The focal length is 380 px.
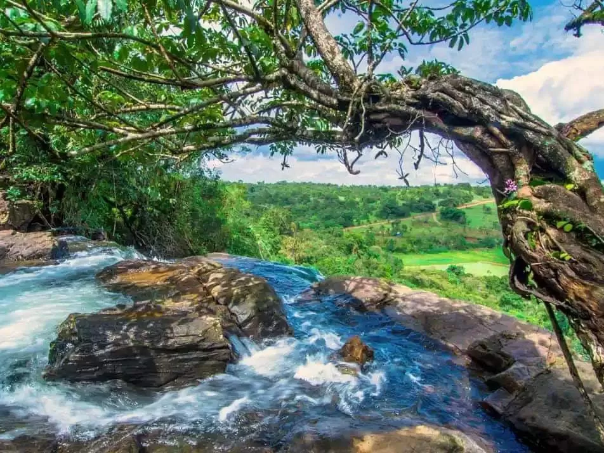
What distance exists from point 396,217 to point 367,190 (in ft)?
100

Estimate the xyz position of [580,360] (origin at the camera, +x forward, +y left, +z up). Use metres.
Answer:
(5.04, -3.64, -1.76)

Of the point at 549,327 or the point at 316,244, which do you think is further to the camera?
the point at 316,244

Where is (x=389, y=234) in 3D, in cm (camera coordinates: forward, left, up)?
(4219, -974, -88)

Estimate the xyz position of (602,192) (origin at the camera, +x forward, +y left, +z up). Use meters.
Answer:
(2.21, -1.72, 0.19)

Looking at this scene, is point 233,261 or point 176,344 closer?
point 176,344

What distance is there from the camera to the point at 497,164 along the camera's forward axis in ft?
7.99

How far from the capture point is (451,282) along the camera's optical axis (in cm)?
2400

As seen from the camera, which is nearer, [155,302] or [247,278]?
[155,302]

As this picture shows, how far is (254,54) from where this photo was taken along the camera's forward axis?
222cm

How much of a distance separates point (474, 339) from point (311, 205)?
52703 mm

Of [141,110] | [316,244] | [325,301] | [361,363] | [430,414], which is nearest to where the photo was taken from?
[141,110]

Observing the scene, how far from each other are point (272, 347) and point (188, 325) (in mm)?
1563

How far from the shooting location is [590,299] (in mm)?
1791

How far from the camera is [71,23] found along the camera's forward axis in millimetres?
2057

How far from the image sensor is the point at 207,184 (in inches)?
578

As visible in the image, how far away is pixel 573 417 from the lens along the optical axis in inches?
148

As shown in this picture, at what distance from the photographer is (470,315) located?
23.4 ft

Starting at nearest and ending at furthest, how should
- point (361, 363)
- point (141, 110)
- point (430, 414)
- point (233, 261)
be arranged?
point (141, 110), point (430, 414), point (361, 363), point (233, 261)

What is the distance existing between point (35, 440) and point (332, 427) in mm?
2528

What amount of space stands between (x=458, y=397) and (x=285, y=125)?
4171mm

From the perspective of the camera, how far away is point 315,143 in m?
3.36

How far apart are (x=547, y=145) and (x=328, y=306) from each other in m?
6.45
